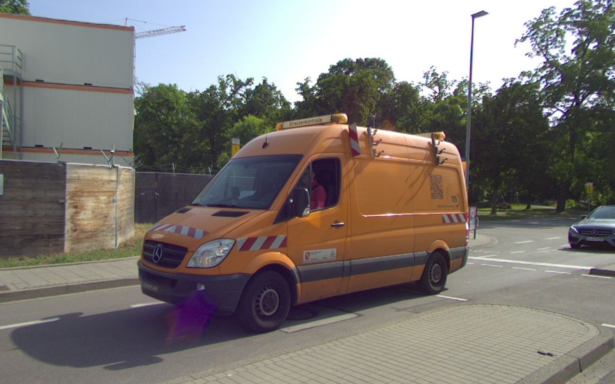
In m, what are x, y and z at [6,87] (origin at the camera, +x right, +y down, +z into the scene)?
(-13.11, -4.41, 19.09)

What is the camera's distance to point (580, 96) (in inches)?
2040

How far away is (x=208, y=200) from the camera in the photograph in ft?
21.9

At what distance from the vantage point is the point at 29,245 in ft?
31.4

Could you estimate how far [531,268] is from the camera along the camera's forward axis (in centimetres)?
1094

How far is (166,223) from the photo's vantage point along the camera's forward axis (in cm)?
608

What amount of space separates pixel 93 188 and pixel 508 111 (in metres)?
38.5

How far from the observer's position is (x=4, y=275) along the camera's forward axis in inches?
294

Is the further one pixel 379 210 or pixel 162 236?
pixel 379 210

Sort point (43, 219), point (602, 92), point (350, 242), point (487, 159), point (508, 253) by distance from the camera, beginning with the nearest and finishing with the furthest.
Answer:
1. point (350, 242)
2. point (43, 219)
3. point (508, 253)
4. point (487, 159)
5. point (602, 92)

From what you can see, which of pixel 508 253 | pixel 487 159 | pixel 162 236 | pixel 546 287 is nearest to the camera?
pixel 162 236

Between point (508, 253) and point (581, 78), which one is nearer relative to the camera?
point (508, 253)

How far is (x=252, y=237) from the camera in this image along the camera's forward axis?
5.19 metres

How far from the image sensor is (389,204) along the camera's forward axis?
7.01 m

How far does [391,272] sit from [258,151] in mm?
2578

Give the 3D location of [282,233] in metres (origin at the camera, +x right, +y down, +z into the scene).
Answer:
(-0.31, 0.47, 5.49)

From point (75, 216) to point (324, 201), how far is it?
6899 millimetres

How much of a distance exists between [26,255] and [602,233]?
1676cm

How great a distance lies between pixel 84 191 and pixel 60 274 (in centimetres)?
330

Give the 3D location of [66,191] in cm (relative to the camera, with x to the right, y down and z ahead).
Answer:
(-551, -3, 1013)

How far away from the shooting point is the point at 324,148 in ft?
20.4

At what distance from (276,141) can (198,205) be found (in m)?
1.37

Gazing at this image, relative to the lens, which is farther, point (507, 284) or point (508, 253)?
point (508, 253)
